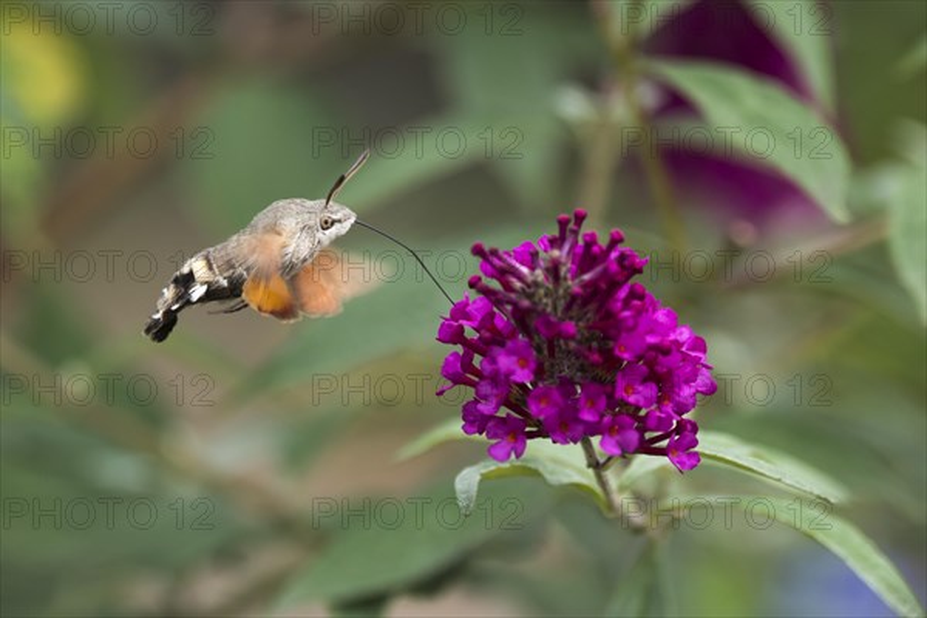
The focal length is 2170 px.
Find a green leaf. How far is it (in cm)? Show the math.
Pixel: (408, 544)
Edge pixels: (278, 600), (541, 495)
Span in the image = √((541 - 278)² + (600 - 495)²) = 283 px
Physical span ≈ 5.0 cm
Distance from the camera = focal length × physical span / span in the image = 2170 × 5.0 / 283 = 38.3 cm
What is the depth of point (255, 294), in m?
0.33
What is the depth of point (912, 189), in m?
0.36
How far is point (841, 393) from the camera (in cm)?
50.9
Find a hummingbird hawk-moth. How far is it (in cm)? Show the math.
Pixel: (269, 266)
Edge pixels: (146, 325), (368, 226)
Span in the image = √((368 - 146)² + (325 - 226)²) = 243 px
Physical span ≈ 3.8 cm
Distance from the camera = focal length × physical span / span in the image = 2170 × 3.8 / 243 = 33.9 cm
